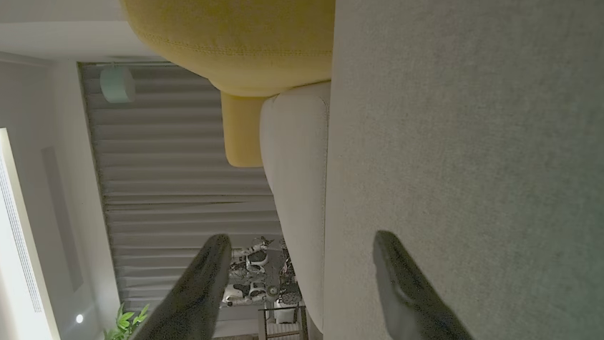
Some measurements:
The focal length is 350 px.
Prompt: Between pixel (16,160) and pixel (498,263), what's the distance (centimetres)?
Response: I get 368.2 cm.

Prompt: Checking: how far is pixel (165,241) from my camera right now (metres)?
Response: 3.989 m.

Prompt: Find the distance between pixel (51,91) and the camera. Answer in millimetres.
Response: Roughly 3501 mm.

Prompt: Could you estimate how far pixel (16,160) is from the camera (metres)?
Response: Roughly 2.881 m.

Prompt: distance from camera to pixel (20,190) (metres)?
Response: Approximately 2.842 m.

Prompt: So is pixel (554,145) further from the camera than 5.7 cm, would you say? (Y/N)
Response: Y

